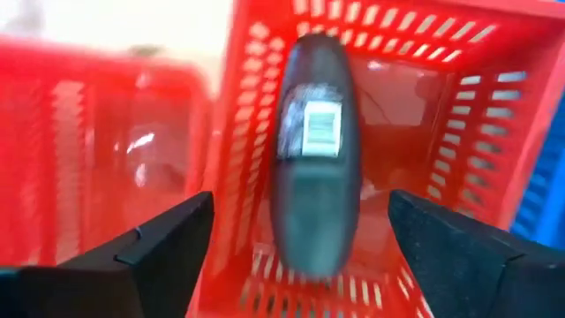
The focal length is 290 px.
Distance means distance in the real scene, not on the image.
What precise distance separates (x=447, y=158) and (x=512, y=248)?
8.7cm

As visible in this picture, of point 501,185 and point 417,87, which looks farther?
point 417,87

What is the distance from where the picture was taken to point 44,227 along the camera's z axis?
173 mm

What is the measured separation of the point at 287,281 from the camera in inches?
6.02

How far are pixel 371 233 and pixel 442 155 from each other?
59mm

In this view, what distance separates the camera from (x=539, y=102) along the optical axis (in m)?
0.097

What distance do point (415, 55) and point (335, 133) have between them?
58 mm

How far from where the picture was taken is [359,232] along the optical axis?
0.170m

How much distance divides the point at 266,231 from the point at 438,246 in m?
0.104

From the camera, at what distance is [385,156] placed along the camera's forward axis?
0.525ft

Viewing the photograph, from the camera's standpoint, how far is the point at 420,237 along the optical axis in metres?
0.088

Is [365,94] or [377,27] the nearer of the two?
[377,27]

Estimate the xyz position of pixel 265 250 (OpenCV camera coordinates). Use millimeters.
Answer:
(-9, 53, 167)

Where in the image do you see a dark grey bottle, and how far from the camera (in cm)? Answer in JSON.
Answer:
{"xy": [314, 177], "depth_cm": 12.8}

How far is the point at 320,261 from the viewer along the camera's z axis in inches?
5.24

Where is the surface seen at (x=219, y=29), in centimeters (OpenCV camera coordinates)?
(-3.5, -7.4, 16.5)

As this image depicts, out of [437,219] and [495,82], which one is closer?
[437,219]

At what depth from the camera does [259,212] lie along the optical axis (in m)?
0.167
